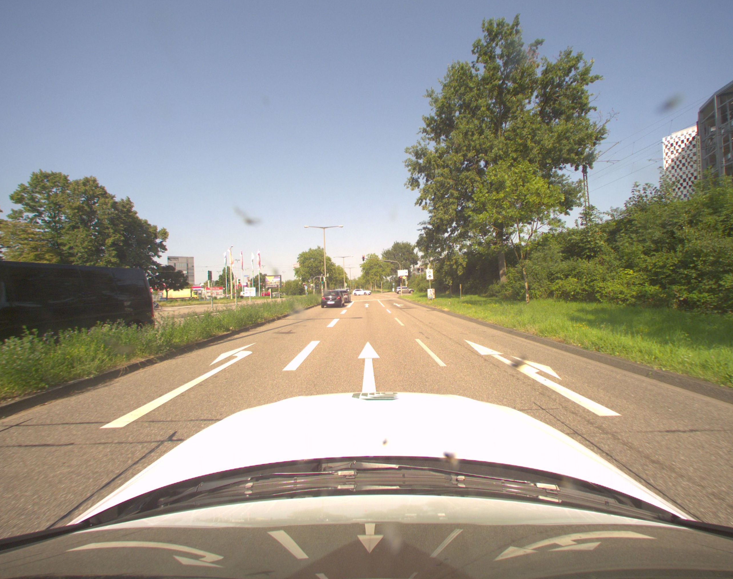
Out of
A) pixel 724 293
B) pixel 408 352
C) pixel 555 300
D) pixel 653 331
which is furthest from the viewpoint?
pixel 555 300

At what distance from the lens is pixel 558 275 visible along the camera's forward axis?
1718cm

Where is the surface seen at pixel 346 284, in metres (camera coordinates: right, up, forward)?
(-5.46, 1.39, 77.44)

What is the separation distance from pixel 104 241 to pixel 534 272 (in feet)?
202

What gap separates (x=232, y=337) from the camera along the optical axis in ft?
30.7

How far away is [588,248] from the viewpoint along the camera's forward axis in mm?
17392

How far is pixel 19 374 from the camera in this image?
3801 mm

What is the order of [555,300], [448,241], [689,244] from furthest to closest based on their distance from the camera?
[448,241] > [555,300] > [689,244]

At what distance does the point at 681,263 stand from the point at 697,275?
64cm

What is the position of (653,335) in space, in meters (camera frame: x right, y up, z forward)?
(6.86, -1.08, 6.53)

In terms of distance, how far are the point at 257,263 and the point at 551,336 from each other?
223 feet

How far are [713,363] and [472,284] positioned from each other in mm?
26339

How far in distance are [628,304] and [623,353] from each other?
8.00 m

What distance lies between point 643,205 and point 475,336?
51.5 ft

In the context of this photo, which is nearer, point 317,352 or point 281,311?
point 317,352

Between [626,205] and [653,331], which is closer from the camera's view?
[653,331]

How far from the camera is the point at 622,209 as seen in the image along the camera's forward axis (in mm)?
17163

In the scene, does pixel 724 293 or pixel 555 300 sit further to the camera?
pixel 555 300

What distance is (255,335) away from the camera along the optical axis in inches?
373

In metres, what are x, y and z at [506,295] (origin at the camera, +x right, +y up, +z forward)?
(11.09, -0.46, 21.80)

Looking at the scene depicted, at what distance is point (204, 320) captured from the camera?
8897 millimetres

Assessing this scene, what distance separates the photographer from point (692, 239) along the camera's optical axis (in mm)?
9898

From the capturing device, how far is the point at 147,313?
8450 mm
